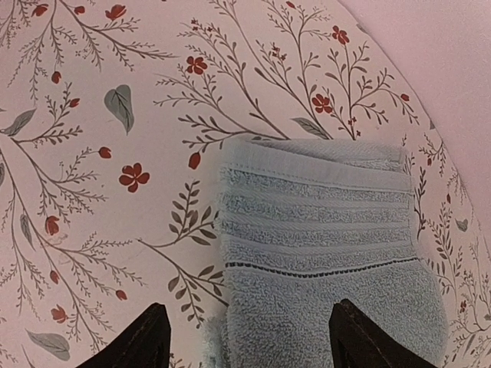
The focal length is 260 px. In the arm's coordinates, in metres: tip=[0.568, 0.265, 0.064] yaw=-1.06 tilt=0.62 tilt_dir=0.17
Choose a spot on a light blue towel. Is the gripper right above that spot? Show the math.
Light blue towel: pixel (321, 230)
Going straight down, the gripper lands at: (231, 288)
Offset right in the picture ≈ 0.059 m
Offset up in the picture ≈ 0.030 m
Picture right, in the arm's axes = (cos(yaw), sin(yaw)) = (cos(-1.06), sin(-1.06)) = (0.489, -0.872)
Picture up, in the arm's axes = (-sin(yaw), cos(yaw)) = (0.872, 0.489)
Move = offset right × picture right + offset up × picture up = 0.059 × (0.489, -0.872) + 0.030 × (0.872, 0.489) = (0.055, -0.037) m
Goal = tip + move = (0.568, 0.265) + (0.055, -0.037) = (0.623, 0.228) m
Length of the move = √(0.055² + (-0.037)²) = 0.066 m
Lined up (within 0.02 m)? 0.066 ≥ 0.02, so no
